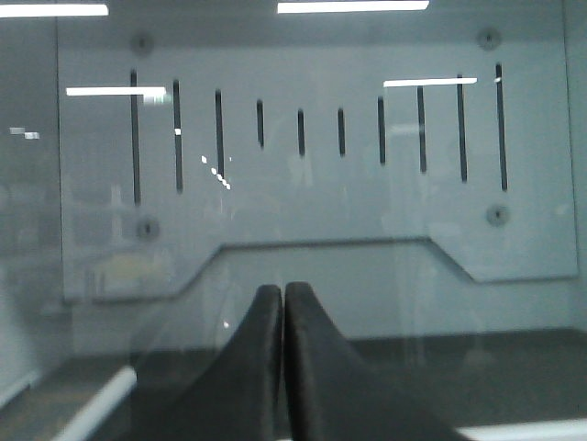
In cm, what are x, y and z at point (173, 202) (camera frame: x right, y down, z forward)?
(-26.1, 0.4, 106.5)

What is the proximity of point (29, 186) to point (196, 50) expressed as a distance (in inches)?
18.95

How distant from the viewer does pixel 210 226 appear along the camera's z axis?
3.508 feet

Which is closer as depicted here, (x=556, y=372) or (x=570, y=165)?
(x=556, y=372)

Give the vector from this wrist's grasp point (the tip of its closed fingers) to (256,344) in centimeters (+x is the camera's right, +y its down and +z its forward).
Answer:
(-0.5, -0.3, -3.6)

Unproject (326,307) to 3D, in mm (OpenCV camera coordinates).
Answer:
(103, 260, 1096)

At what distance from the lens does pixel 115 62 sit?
1.066 meters

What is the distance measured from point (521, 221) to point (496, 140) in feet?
0.687

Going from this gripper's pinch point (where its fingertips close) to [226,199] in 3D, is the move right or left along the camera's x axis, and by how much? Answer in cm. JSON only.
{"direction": "left", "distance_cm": 13.8}

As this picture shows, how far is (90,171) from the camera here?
3.465ft

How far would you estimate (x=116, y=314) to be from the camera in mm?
1071

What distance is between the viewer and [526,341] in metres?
1.036

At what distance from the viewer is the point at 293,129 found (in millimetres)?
1086

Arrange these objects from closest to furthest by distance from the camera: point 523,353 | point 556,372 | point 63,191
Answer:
point 556,372 → point 523,353 → point 63,191

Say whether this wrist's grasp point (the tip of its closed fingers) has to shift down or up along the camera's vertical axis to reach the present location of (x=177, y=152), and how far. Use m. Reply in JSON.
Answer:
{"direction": "up", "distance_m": 0.144}

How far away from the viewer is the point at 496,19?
1129 millimetres

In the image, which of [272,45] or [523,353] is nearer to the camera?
[523,353]

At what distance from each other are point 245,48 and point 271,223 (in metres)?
0.428

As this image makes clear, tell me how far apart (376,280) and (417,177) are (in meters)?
0.271

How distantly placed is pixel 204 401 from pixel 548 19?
1359mm

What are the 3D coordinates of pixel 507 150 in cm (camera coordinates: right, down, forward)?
(55.2, -12.5, 111.3)

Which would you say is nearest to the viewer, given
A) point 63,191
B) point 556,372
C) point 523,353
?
point 556,372

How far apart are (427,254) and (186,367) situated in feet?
2.038

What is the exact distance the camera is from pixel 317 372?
0.075 m

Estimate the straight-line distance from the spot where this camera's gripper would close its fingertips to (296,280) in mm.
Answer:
985

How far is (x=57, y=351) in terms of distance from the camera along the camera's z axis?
1009mm

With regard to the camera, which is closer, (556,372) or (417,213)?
(556,372)
